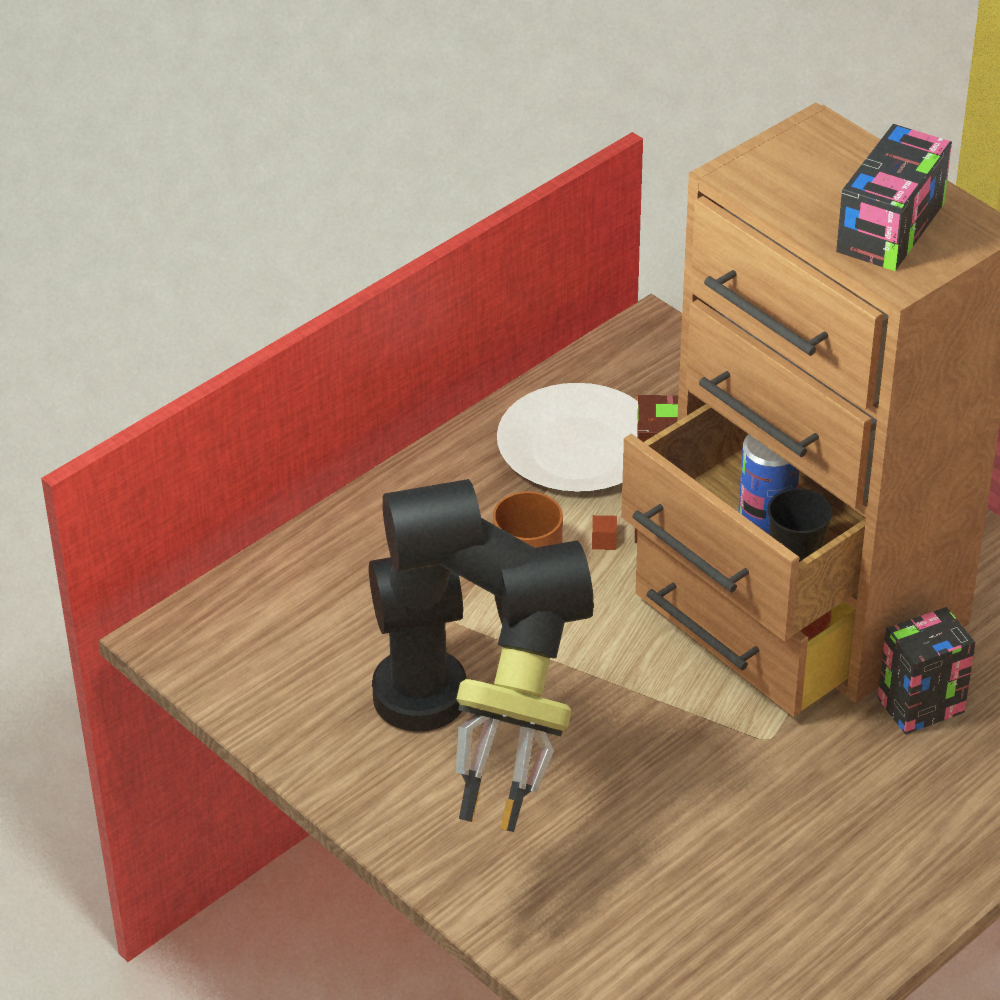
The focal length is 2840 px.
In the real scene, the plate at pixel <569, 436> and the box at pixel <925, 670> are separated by 0.6 m, point to point.
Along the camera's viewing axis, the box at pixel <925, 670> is 3.2 m out.
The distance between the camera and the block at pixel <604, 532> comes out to 3.5 m.
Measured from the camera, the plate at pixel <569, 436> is 3.6 m away.
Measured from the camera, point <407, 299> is 3.5 m away.
